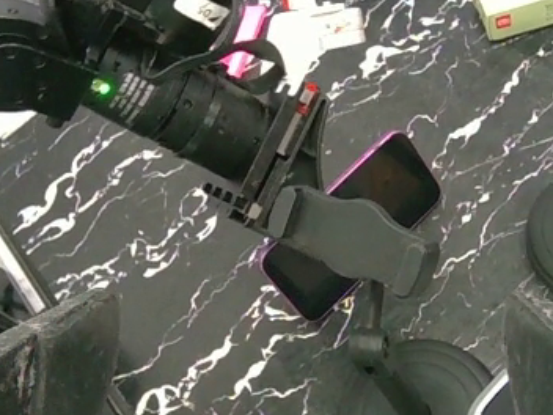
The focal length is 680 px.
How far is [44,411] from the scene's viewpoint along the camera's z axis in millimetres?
115

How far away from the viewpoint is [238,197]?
0.433m

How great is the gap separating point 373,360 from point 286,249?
6.74 inches

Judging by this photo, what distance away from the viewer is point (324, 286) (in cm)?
49.0

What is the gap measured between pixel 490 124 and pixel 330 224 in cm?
28.0

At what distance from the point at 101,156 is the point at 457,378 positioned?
1.361ft

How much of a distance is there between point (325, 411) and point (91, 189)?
1.071ft

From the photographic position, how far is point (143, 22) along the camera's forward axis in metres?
0.375

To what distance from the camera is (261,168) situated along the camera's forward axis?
0.422 meters

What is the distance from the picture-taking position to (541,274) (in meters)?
0.453

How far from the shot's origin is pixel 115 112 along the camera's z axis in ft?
1.322

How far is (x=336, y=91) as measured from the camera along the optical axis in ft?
2.044

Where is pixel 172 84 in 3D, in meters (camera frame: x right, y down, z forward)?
(-0.059, -0.071, 0.403)

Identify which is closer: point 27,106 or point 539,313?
point 539,313

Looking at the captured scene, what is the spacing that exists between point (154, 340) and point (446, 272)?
23.5 cm

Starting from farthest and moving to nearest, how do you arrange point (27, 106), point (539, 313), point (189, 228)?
point (189, 228) > point (27, 106) > point (539, 313)

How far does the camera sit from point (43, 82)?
0.364 m

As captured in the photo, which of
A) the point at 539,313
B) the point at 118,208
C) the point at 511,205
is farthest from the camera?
the point at 118,208

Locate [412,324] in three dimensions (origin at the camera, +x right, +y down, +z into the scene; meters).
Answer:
(0.098, 0.084, 0.480)

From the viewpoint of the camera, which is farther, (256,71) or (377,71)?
(377,71)

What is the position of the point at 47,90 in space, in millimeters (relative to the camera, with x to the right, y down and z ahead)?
(-117, -60, 367)

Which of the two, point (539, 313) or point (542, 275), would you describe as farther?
point (542, 275)
